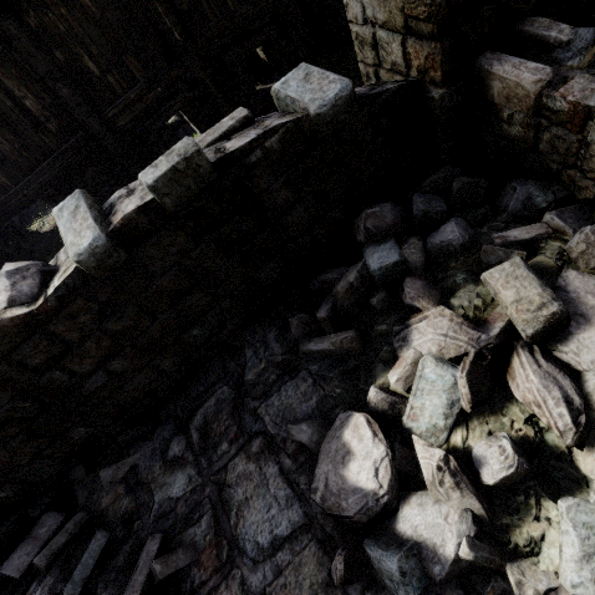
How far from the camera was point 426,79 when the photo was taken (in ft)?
13.3

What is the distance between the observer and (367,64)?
4.67 metres

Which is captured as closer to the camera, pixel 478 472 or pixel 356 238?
pixel 478 472

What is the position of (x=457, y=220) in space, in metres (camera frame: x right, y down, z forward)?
(1.60, -0.76, 4.07)

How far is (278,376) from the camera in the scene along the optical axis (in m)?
4.57

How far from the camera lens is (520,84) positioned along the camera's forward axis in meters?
3.57

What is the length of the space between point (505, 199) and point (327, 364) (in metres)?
2.54

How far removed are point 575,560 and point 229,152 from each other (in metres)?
4.01

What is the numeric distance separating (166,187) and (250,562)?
11.5 ft

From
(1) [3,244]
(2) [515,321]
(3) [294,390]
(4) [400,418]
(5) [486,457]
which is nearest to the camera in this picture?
(5) [486,457]

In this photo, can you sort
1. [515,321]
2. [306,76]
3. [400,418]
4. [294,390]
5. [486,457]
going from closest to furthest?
1. [486,457]
2. [515,321]
3. [400,418]
4. [306,76]
5. [294,390]

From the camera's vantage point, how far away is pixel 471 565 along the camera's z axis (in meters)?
3.01

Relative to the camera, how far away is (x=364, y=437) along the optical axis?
3385 millimetres

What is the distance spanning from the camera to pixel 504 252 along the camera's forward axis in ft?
12.0

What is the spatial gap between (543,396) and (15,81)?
930 cm

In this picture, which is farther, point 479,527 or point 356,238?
point 356,238

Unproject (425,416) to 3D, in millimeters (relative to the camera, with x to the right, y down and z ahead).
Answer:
(1083, 1020, 3395)

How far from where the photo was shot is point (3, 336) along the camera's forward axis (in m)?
3.36

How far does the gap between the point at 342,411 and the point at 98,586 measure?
2952 mm

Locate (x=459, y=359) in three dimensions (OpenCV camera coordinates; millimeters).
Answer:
(1343, 518, 3324)

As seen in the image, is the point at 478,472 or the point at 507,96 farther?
the point at 507,96

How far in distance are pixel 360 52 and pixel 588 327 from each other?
12.2 ft

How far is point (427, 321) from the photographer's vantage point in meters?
3.47
